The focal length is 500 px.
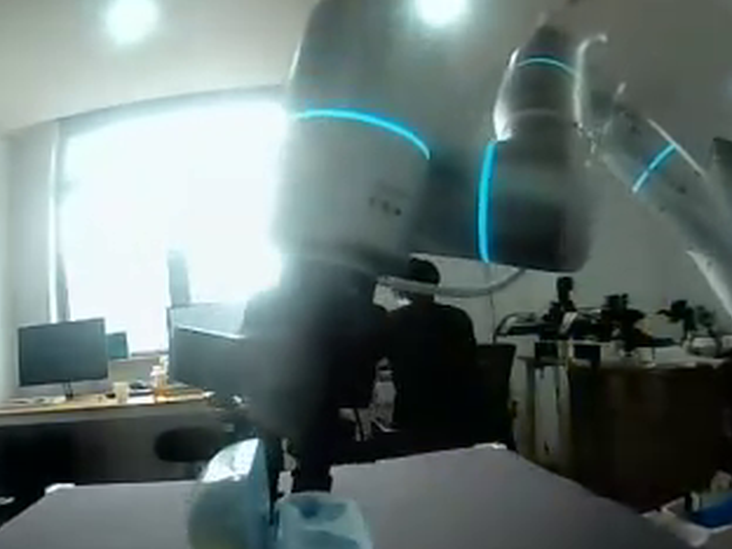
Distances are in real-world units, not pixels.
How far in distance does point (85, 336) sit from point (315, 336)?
2559 millimetres

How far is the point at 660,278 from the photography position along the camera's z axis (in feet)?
9.217

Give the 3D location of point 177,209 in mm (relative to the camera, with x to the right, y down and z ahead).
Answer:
(-1080, -408, 2724)

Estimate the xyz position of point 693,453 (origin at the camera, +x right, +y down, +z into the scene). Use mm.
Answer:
(1188, 560, 1394)

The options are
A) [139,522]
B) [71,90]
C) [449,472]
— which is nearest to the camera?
[139,522]

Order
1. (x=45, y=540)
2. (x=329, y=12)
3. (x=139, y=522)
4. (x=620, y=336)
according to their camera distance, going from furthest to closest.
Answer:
(x=620, y=336) > (x=139, y=522) > (x=45, y=540) > (x=329, y=12)

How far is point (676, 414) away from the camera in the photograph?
1.412 m

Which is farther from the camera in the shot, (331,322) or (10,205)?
(10,205)

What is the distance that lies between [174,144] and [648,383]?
270.7cm

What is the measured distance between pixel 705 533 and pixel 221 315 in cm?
225.4

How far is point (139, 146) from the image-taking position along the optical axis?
106.58 inches

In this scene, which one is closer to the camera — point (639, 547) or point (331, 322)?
point (331, 322)

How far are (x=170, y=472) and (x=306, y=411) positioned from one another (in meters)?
2.391

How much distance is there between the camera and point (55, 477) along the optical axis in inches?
83.34

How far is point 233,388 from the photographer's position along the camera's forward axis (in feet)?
0.819

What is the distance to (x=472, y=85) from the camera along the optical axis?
3046 millimetres

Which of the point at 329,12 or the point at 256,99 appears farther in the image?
the point at 256,99

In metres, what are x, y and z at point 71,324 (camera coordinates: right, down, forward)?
(-1.586, 0.212, 2.331)

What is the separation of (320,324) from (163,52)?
8.403ft

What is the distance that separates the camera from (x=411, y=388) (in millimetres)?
1654

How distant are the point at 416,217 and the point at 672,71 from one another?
3.215 m

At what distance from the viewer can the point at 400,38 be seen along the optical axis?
0.925ft

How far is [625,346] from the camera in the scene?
1.824 metres
